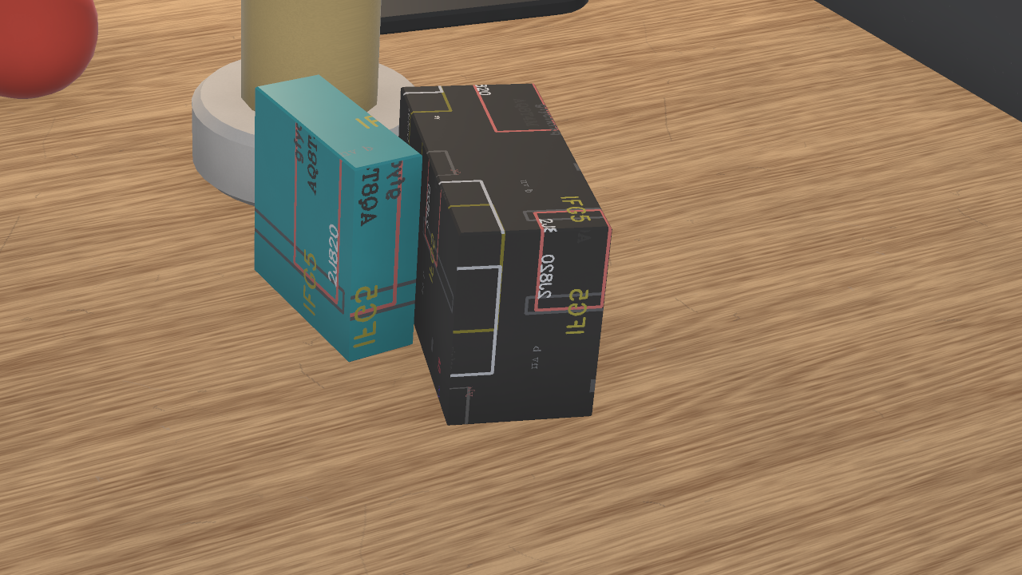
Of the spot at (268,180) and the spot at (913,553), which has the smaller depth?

the spot at (913,553)

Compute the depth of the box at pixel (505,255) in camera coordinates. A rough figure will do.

68 centimetres

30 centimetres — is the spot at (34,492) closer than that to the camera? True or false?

false

